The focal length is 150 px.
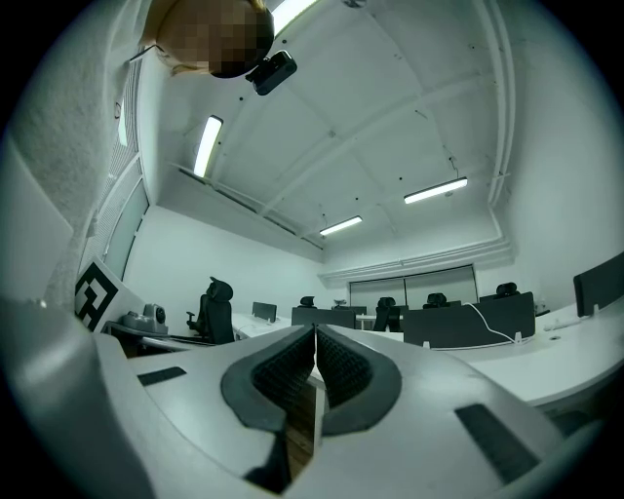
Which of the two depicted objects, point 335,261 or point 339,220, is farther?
point 335,261

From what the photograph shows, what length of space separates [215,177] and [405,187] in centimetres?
405.4

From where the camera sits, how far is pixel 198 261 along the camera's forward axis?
253.5 cm

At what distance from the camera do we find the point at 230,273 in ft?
9.73

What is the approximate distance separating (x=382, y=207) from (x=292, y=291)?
124.93 inches

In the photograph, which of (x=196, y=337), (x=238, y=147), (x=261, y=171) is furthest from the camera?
(x=261, y=171)

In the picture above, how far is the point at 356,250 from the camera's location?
4.52 meters

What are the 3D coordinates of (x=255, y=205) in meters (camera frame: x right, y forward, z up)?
(-1.611, 3.785, 1.284)

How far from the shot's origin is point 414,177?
2463mm

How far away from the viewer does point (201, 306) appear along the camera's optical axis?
6.534 ft

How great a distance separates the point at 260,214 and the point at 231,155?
5.886 ft

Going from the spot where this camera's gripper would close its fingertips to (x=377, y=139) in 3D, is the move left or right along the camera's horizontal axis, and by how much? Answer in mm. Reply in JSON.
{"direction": "right", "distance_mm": 1026}

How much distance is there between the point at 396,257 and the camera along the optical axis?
359.6 cm

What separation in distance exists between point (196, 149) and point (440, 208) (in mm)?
5515

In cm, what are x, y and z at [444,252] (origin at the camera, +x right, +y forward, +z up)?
(268.7, 247.6, -2.2)

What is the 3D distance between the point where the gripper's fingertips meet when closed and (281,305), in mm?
3842

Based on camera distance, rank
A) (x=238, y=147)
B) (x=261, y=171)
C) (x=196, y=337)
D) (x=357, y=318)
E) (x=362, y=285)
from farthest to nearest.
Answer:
(x=362, y=285) > (x=357, y=318) > (x=261, y=171) > (x=238, y=147) > (x=196, y=337)

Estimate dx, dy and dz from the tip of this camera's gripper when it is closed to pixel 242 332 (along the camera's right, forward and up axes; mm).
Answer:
(-618, 998, -648)

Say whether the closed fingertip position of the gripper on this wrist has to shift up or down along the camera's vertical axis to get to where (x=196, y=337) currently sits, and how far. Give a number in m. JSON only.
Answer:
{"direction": "down", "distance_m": 1.380}

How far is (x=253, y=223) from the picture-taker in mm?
3738

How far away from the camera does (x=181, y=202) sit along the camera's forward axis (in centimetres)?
248.2

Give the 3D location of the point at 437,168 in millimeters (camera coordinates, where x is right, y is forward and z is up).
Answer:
(2356, 2110, 1611)

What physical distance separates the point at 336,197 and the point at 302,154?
1307 millimetres

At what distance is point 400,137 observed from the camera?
1.81m

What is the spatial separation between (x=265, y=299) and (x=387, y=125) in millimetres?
4112
